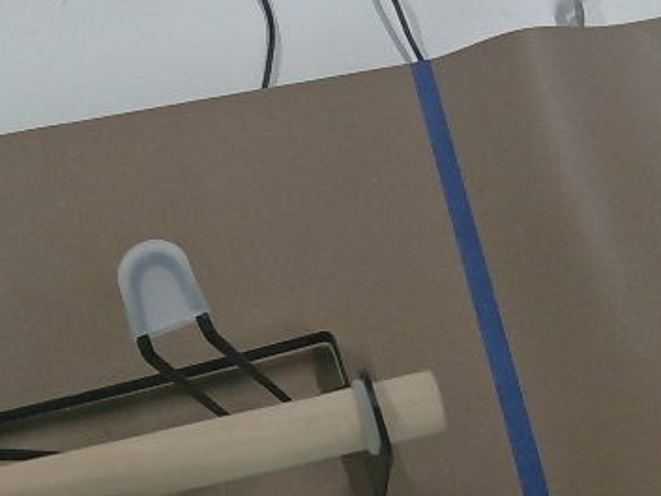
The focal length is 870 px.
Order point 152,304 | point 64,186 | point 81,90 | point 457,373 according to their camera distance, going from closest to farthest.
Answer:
point 152,304 → point 457,373 → point 64,186 → point 81,90

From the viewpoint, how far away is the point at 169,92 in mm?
559

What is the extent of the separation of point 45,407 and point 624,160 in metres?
0.289

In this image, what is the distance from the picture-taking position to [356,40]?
0.570 meters

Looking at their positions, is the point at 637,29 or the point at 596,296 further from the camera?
the point at 637,29

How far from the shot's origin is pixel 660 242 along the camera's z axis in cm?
40.1

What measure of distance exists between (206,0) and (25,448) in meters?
0.333

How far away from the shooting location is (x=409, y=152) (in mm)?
422

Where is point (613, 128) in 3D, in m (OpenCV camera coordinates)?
(0.135, -0.058, 0.421)

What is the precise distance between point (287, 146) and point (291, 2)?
0.195 metres

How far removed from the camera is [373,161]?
1.381ft

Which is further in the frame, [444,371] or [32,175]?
[32,175]

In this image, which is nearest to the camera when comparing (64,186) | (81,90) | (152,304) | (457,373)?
(152,304)

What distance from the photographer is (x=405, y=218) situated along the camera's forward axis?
1.345 ft

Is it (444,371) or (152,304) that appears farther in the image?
(444,371)

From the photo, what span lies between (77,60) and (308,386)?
0.308 m

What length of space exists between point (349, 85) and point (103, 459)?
11.12 inches

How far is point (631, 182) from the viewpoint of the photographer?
411mm

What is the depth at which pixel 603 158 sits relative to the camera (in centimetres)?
41.6

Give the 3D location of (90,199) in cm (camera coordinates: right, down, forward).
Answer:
(-11.7, -2.4, 41.9)

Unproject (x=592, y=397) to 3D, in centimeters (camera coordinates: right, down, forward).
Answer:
(11.1, 6.3, 37.7)

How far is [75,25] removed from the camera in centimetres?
58.0

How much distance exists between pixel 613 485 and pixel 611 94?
184 mm
